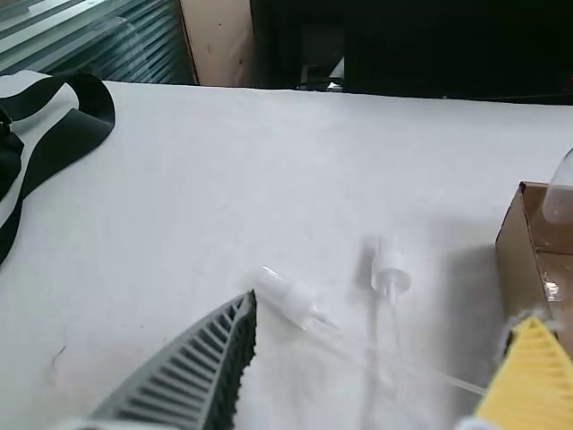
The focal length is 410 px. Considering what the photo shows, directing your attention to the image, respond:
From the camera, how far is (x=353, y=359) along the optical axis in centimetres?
20.5

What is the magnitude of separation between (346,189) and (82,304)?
179mm

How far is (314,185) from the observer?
286mm

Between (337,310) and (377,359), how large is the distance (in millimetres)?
32

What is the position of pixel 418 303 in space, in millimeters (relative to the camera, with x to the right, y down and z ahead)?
(76, 51, 225)

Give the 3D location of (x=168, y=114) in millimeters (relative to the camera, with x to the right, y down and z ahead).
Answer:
(-96, -84, 348)

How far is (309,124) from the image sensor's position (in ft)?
1.09

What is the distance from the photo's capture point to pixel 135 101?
0.36m

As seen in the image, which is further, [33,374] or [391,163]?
[391,163]

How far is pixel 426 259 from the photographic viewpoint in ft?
0.80

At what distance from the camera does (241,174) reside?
0.29m

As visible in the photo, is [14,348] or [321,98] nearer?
[14,348]

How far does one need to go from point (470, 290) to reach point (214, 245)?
6.01 inches

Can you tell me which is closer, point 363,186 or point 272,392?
point 272,392

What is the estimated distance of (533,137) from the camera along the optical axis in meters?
0.32

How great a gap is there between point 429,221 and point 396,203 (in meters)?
0.02

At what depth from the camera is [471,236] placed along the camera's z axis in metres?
0.26

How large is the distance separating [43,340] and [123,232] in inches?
3.00

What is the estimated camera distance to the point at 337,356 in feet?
0.68

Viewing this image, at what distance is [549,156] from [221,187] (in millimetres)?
244

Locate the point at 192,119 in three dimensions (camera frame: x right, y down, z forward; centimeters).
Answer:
(-7.4, -7.8, 34.0)
